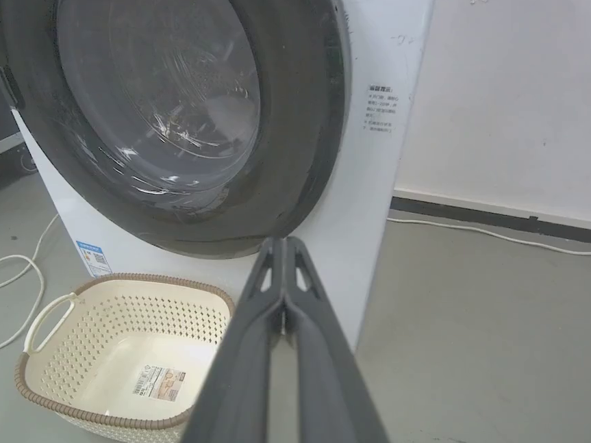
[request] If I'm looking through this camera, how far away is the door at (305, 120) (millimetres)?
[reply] 331
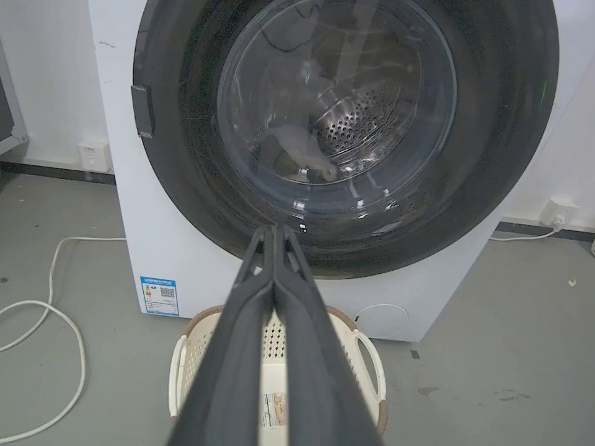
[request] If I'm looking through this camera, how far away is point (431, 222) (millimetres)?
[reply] 438
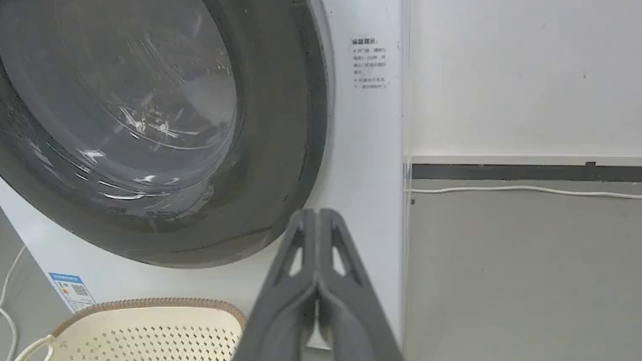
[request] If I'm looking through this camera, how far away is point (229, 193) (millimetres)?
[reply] 441
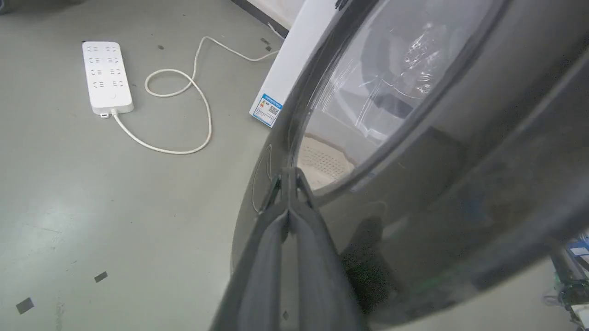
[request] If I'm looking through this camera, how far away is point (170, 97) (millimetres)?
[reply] 676
